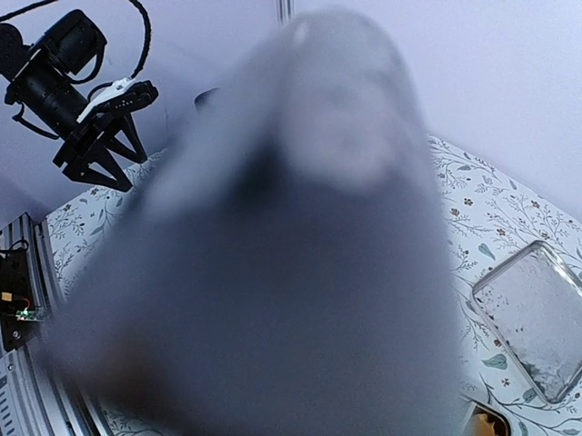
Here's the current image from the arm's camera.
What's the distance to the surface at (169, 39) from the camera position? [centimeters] Depth: 53.0 cm.
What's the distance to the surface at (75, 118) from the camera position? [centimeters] Depth: 28.8 cm.
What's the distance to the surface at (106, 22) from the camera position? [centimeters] Depth: 42.0 cm.
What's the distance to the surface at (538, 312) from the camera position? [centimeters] Depth: 29.2 cm.
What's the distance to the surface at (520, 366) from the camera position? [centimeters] Depth: 25.1 cm.
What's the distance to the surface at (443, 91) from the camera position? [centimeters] Depth: 51.6 cm.
